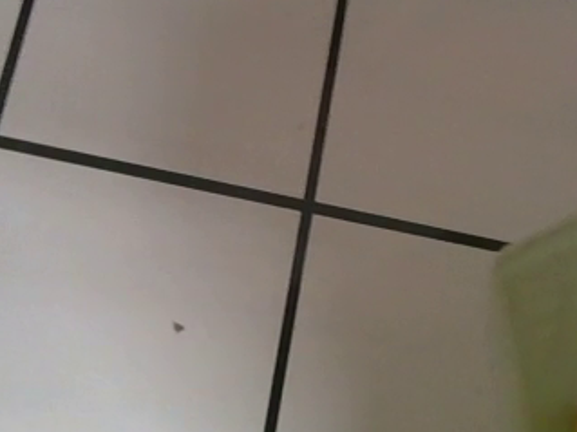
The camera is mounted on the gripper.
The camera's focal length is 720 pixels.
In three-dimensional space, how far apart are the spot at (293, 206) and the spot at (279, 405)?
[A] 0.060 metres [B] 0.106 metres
[A]

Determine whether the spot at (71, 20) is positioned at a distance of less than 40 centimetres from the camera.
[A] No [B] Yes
[B]

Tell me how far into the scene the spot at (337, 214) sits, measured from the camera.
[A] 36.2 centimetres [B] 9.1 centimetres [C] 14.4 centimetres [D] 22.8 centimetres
[D]

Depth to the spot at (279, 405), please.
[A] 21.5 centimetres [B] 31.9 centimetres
[A]

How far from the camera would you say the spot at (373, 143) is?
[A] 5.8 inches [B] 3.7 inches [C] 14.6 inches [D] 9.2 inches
[D]

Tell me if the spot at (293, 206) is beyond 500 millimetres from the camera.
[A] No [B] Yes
[A]

